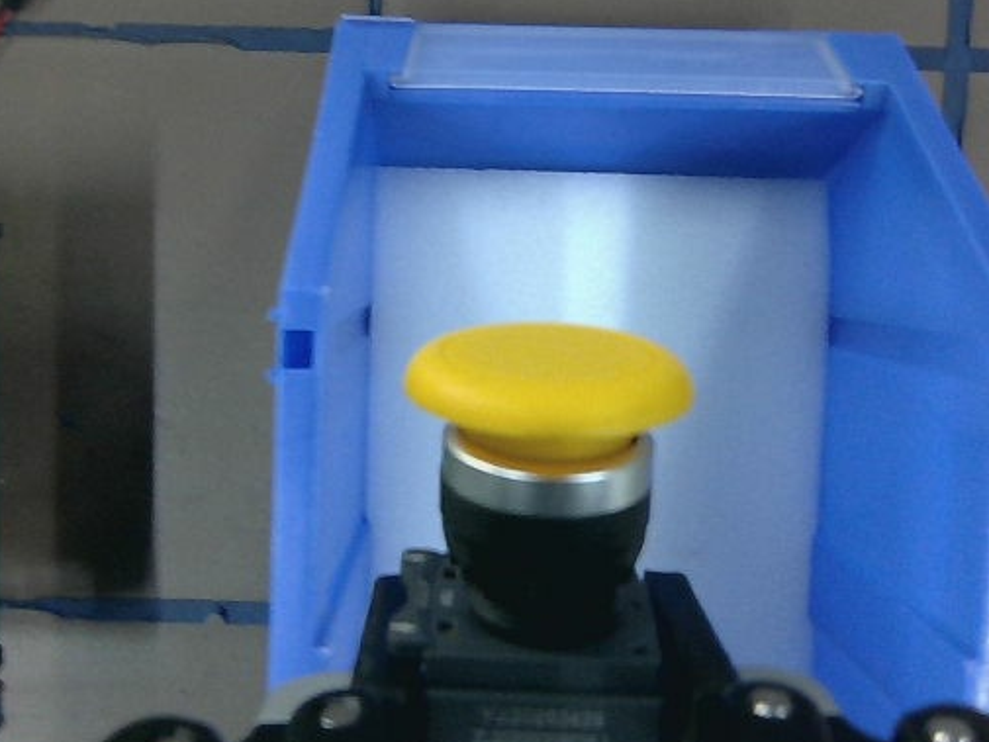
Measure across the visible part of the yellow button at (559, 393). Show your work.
Actual span ≈ 4.4 cm
Opposite edges: (407, 389), (691, 397)
Apparent span = sqrt((691 - 407)^2 + (397 - 389)^2) = 284 px
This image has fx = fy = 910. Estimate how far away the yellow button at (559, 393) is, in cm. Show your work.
Depth = focal length * actual span / apparent span = 910 * 4.4 / 284 = 14.1 cm
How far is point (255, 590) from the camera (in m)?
0.377
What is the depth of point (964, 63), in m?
0.367
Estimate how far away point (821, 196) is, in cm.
34.3
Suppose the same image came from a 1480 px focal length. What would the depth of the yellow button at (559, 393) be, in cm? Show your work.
Depth = focal length * actual span / apparent span = 1480 * 4.4 / 284 = 22.9 cm
